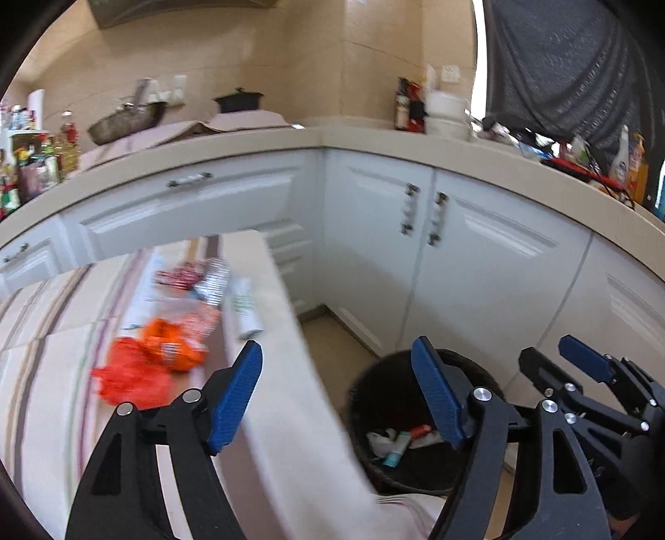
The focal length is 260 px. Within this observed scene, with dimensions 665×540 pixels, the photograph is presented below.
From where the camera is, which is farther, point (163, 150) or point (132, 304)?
point (163, 150)

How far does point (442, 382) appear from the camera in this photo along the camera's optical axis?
75mm

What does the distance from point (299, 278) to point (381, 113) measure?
72.8cm

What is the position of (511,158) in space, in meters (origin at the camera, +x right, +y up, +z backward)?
(0.280, 0.193, -0.303)

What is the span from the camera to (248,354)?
0.098 meters

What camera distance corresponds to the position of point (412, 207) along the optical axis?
535 millimetres

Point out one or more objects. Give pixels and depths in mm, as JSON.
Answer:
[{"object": "red bag", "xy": [129, 378], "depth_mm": 134}, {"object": "black bin", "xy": [362, 399], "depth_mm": 385}, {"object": "white tube", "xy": [245, 308], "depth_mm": 241}, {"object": "striped tablecloth", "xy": [291, 374], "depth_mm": 192}]

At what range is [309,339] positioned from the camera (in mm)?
1014

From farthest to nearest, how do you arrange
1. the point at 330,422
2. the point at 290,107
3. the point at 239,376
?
the point at 290,107
the point at 330,422
the point at 239,376

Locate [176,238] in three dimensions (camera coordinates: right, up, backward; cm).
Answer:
(-43.2, 11.1, -58.6)

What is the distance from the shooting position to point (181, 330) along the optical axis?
0.629ft

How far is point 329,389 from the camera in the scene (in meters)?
0.833

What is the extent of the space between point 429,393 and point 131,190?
69.7 cm

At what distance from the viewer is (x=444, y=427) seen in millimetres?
62

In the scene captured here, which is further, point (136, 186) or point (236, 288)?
point (136, 186)

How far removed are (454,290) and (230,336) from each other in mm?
472

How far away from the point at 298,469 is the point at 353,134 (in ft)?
2.220

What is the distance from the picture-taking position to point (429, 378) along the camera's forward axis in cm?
8.2
